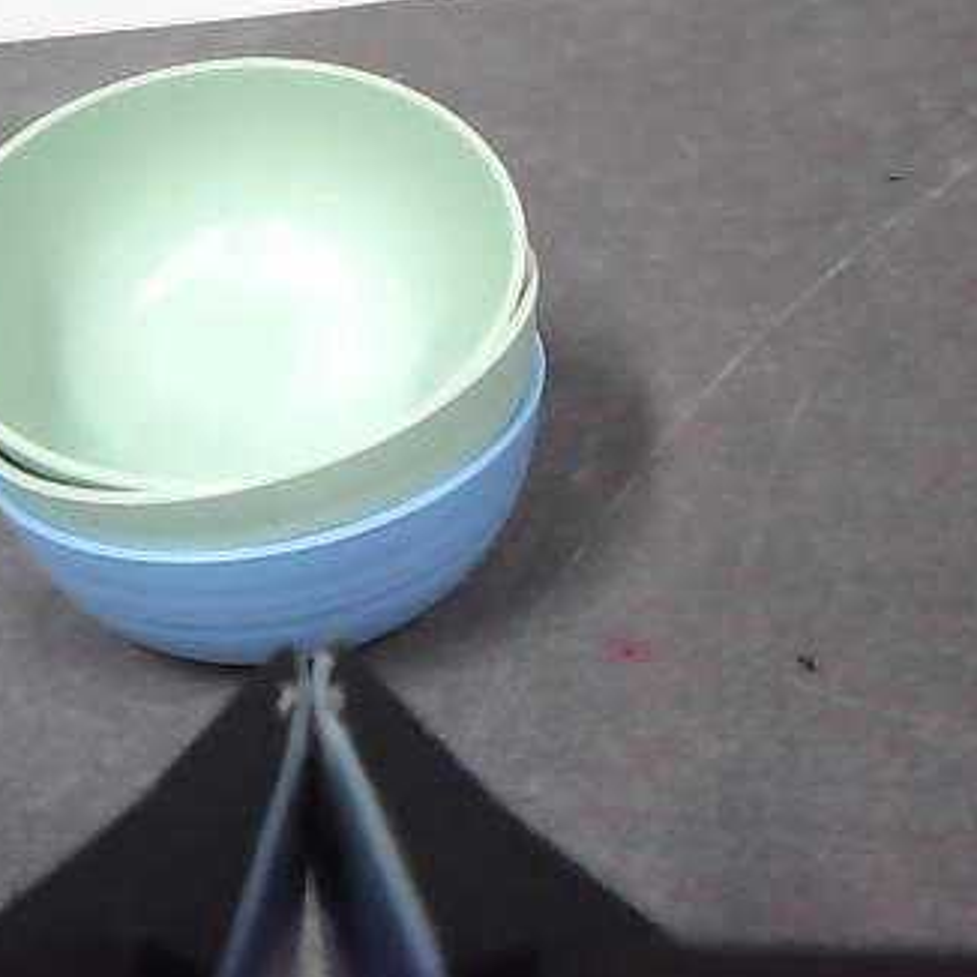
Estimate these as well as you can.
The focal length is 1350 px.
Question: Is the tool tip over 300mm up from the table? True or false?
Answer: False.

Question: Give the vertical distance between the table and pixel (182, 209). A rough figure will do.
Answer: 80mm.

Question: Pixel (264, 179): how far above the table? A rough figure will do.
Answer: 85mm.

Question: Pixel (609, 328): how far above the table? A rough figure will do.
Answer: 0mm.

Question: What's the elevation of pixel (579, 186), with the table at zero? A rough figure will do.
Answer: 0mm.

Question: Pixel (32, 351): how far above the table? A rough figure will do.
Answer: 62mm.

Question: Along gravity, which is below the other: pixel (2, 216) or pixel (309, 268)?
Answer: Pixel (309, 268).

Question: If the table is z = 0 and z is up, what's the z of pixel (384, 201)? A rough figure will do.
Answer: 81mm.

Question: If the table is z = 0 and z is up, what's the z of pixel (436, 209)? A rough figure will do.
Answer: 83mm.

